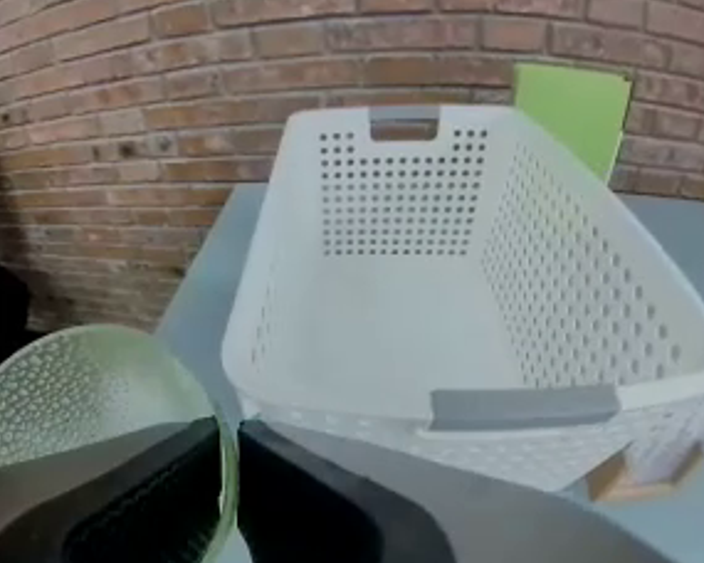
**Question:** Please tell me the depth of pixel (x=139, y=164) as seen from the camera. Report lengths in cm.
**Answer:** 69.1

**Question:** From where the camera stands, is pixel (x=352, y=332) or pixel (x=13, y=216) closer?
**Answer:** pixel (x=352, y=332)

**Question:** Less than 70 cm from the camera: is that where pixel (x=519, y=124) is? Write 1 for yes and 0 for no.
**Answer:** 1

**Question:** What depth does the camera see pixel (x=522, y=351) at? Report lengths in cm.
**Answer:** 39.8

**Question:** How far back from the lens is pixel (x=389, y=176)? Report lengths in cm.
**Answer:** 44.9

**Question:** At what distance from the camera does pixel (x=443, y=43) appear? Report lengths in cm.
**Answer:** 55.2

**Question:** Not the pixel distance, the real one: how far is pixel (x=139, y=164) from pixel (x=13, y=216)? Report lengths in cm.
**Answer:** 55.4

